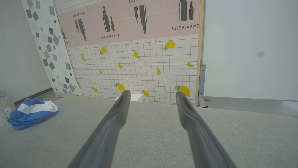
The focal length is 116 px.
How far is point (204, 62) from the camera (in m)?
0.94
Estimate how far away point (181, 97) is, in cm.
9.9
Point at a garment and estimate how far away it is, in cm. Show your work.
Location: (31, 113)
Endpoints: (24, 100), (37, 123)
Span in the image = sqrt((37 - 24)^2 + (123 - 100)^2) = 26 px
Actual span: about 9.4 cm
Depth = focal length * actual span / span in the image = 116 * 9.4 / 26 = 41.9 cm
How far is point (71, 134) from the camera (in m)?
0.33
